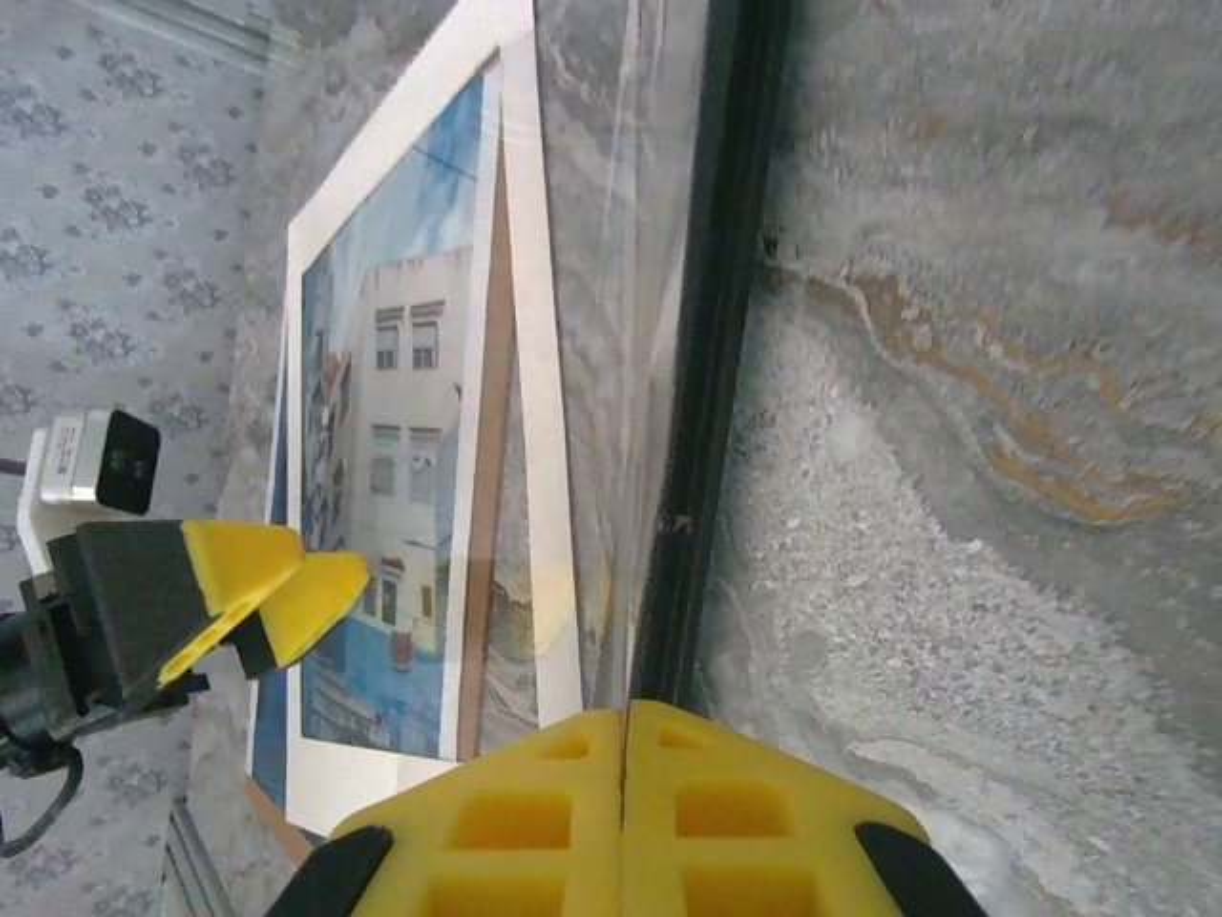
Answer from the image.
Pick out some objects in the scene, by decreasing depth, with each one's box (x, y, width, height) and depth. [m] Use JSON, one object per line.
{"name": "white picture mat", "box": [284, 0, 298, 835], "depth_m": 0.415}
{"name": "building photo print", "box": [300, 78, 196, 679], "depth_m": 0.399}

